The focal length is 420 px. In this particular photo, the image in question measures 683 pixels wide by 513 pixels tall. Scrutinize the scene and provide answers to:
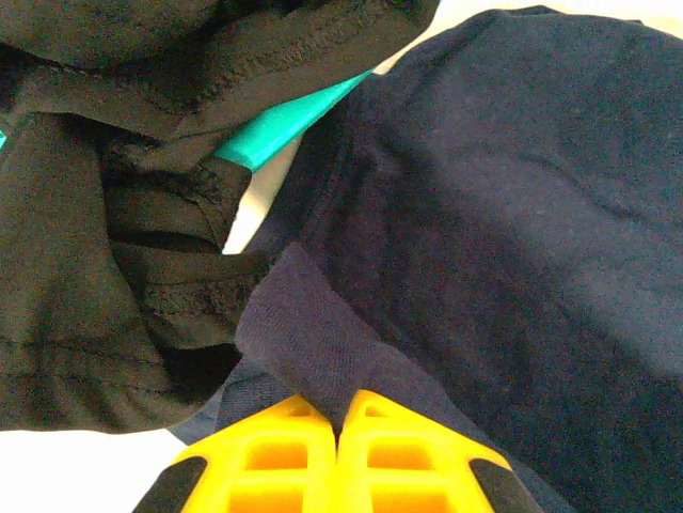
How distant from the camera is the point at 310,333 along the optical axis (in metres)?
0.092

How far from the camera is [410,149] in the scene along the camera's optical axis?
0.232 m

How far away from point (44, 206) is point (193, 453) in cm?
6.6

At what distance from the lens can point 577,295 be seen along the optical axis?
0.224 metres

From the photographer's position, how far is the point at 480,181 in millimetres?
230

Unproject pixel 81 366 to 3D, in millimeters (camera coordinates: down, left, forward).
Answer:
(25, 59, 97)

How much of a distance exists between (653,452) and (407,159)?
0.662 feet

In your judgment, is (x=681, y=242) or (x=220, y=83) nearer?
(x=220, y=83)

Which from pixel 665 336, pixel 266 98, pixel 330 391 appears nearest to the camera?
pixel 330 391

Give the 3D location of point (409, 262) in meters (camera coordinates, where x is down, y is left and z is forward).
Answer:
(0.001, -0.041, 0.229)

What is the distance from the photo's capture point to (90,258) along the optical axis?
96mm

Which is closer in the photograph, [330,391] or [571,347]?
[330,391]

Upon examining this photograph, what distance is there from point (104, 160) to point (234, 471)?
8.5cm

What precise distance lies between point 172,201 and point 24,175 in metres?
0.032

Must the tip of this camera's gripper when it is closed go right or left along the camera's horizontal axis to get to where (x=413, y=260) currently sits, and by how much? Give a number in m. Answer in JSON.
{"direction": "right", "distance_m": 0.042}

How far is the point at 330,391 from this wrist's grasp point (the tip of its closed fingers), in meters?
0.012

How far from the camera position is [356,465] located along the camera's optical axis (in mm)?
62

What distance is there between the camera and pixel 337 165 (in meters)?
0.233

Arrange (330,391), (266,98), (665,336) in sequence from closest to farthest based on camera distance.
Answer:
1. (330,391)
2. (266,98)
3. (665,336)

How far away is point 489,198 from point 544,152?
0.132ft

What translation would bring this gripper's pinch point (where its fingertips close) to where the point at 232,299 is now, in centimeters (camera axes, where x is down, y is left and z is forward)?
(-2.3, 3.0, 2.8)

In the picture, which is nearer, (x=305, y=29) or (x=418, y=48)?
(x=305, y=29)

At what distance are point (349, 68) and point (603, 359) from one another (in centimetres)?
20.3

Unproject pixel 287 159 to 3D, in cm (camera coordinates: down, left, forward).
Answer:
(-5.6, 2.6, 23.5)

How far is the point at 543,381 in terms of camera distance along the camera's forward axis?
0.222 meters

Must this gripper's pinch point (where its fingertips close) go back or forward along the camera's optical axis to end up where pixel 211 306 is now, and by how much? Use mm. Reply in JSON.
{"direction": "forward", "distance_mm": 25}

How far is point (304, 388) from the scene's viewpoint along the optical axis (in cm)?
8.3
